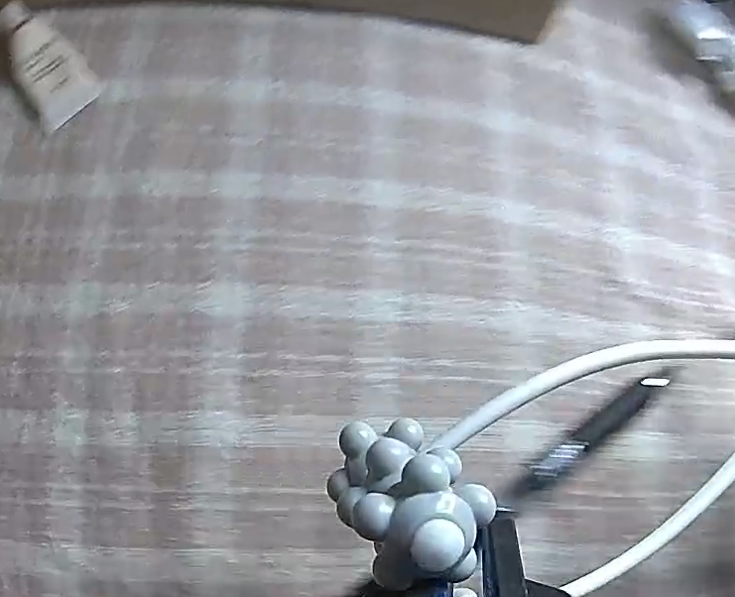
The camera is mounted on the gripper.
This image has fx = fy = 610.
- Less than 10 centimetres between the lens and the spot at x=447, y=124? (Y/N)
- N.
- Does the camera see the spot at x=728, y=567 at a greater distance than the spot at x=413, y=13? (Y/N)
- N.
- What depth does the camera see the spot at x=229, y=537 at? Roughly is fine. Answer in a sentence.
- The camera sees the spot at x=229, y=537 at a depth of 15 centimetres.
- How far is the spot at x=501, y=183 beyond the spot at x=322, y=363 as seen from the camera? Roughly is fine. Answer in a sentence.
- How much farther the spot at x=501, y=183 is than the spot at x=322, y=363 from the camera: 3 centimetres.
